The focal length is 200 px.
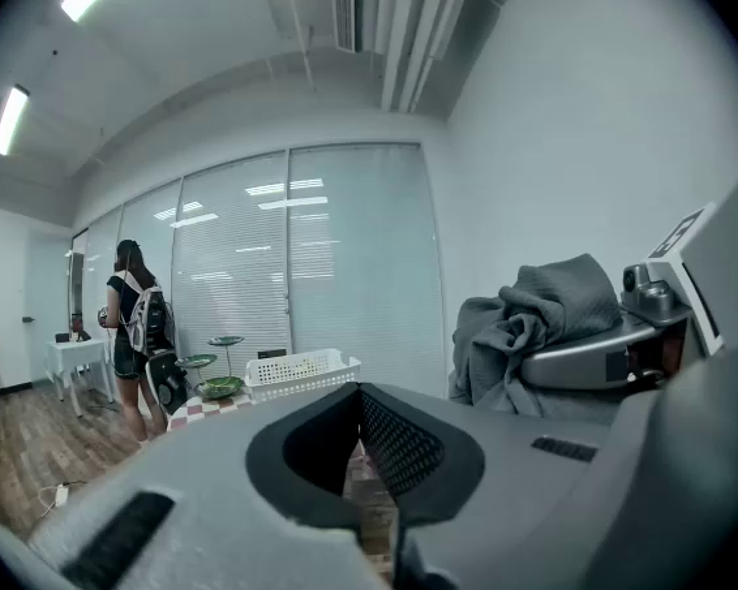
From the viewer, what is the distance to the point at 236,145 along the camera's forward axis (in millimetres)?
1259

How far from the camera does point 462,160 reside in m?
1.34

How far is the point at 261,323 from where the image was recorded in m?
1.26

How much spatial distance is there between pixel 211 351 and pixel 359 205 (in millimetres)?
1584

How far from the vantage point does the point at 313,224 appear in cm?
130.6

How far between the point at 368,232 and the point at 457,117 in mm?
1323

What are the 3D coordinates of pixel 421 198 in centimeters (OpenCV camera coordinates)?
(40.6, -72.6, 137.1)

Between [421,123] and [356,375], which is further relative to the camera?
[421,123]

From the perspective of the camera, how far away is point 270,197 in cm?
128.4

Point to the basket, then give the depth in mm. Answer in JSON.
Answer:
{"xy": [299, 370], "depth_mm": 734}

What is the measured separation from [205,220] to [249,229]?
46.6 centimetres

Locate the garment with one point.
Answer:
(532, 326)

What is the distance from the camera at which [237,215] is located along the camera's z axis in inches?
49.74

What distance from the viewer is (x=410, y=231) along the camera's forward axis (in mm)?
1357

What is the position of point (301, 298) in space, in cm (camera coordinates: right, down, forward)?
(-45.7, 2.8, 128.8)

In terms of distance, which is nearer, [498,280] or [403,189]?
[498,280]

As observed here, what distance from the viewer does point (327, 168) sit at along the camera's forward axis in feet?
4.34

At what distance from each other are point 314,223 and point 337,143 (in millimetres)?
713

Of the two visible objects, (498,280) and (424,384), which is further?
(424,384)
